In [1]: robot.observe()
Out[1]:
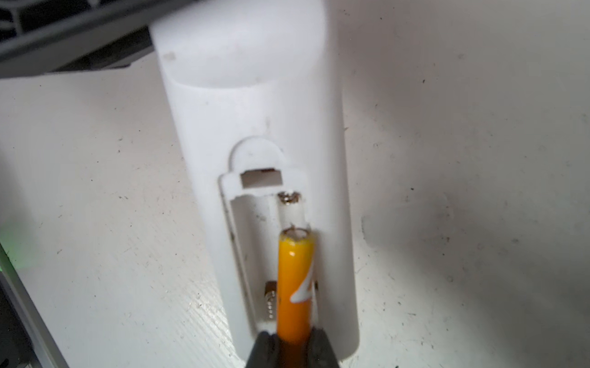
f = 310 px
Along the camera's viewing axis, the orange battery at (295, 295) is 9 centimetres out.
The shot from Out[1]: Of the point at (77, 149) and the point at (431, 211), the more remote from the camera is the point at (77, 149).
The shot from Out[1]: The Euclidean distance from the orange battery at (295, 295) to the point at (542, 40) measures 27 centimetres.
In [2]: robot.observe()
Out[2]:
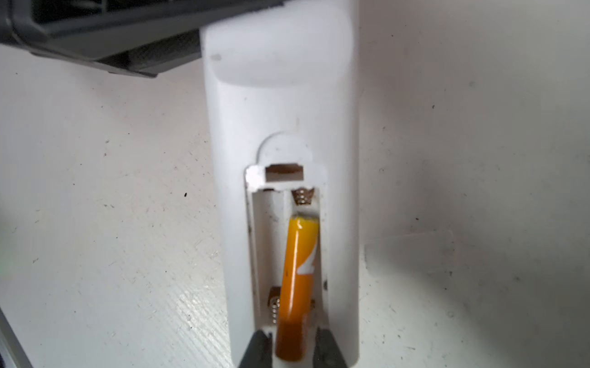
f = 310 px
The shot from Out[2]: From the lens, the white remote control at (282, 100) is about 9 centimetres away.
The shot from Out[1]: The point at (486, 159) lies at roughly 22 centimetres from the camera.
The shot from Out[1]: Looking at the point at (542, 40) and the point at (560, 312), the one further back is the point at (542, 40).
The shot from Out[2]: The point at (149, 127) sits 27 centimetres from the camera.
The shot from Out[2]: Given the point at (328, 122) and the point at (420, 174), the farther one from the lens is the point at (420, 174).
